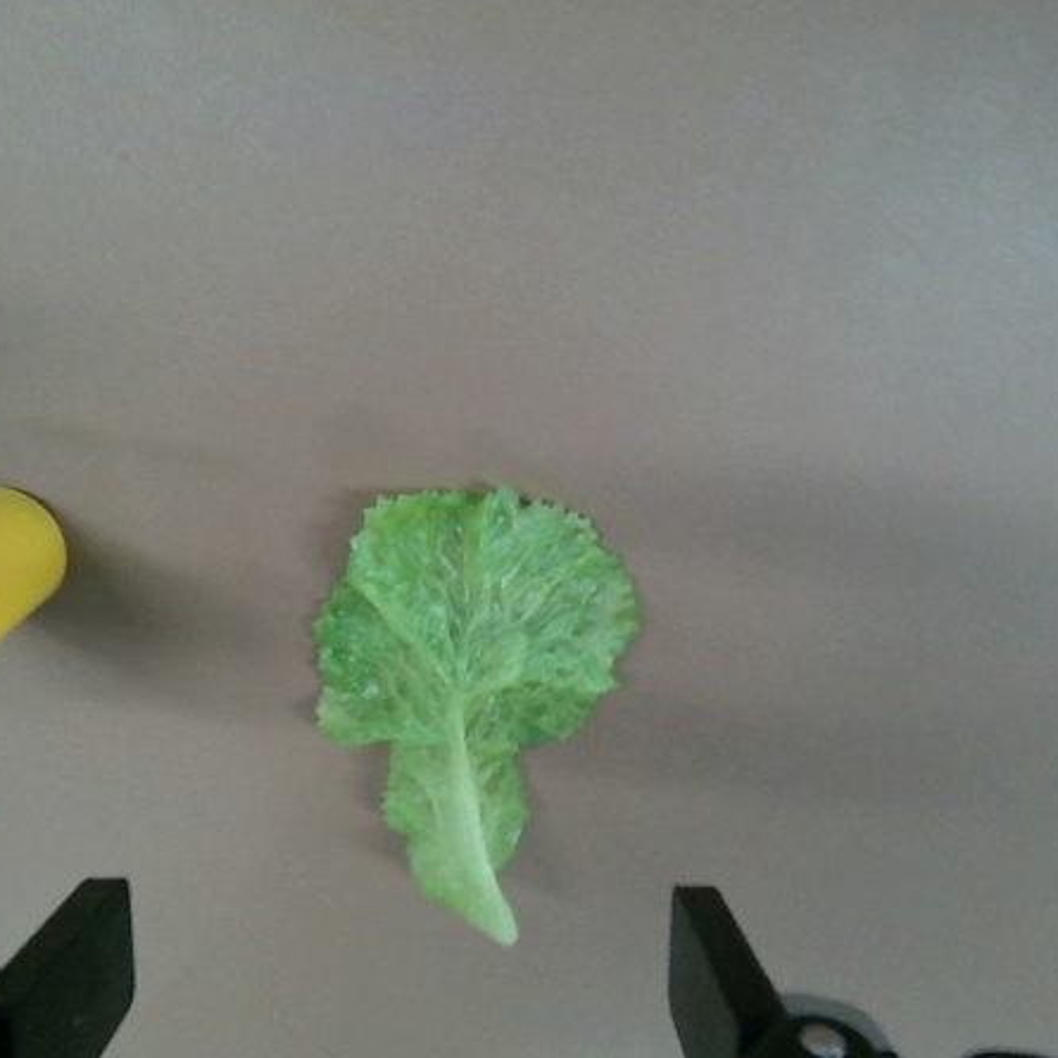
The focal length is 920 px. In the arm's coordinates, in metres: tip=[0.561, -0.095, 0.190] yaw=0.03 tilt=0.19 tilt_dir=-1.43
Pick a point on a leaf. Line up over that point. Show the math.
Leaf: at (476, 624)
Going straight down, the gripper lands at: (423, 594)
Gap right in the picture ≈ 0.019 m
Gap up in the picture ≈ -0.013 m
Picture right, in the arm's axes = (cos(yaw), sin(yaw)) = (cos(0.03), sin(0.03)) = (1.000, 0.030)
Picture up, in the arm's axes = (-sin(yaw), cos(yaw)) = (-0.030, 1.000)
Move = gap right * picture right + gap up * picture up = 0.019 * (1.000, 0.030) + (-0.013) * (-0.030, 1.000) = (0.019, -0.012) m
Goal = tip + move = (0.561, -0.095) + (0.019, -0.012) = (0.580, -0.107) m
Distance to move = sqrt(0.019^2 + (-0.012)^2) = 0.022 m
Lined up before the move (within 0.02 m)? 0.022 >= 0.02, so no
